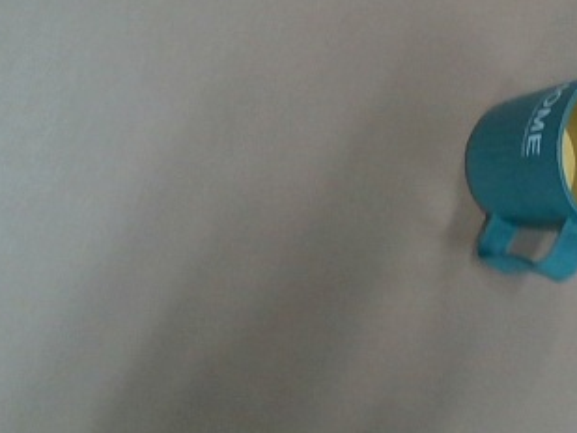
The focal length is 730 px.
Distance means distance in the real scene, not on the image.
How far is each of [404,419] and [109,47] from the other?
0.238 metres

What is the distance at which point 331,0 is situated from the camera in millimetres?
375

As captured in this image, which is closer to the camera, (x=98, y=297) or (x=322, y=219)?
(x=98, y=297)

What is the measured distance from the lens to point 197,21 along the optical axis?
0.358 m

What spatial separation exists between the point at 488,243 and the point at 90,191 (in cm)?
20.1

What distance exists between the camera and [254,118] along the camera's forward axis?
365mm

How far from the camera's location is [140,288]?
350mm

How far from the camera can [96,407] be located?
34.5 centimetres

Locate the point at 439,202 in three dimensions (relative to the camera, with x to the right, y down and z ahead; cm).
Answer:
(8.3, -0.8, 39.0)

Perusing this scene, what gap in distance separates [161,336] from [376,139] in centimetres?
14.6

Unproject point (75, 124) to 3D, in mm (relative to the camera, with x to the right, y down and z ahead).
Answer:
(-94, -42, 344)

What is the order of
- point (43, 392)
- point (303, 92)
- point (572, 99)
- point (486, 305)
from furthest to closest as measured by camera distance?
point (486, 305) → point (303, 92) → point (43, 392) → point (572, 99)

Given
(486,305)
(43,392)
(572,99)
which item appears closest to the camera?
(572,99)

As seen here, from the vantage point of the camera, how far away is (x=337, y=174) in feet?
1.231

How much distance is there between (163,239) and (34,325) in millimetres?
66

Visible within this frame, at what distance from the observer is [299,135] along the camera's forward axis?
370 mm

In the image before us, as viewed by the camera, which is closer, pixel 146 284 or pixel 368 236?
pixel 146 284

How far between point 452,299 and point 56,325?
19.8 centimetres

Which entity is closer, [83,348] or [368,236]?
[83,348]

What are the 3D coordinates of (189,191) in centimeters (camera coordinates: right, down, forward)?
(-4.6, -1.2, 35.6)

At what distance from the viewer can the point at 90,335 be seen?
0.345 meters

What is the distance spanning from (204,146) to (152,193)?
3.3 cm

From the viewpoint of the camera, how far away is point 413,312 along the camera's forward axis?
38.6 centimetres
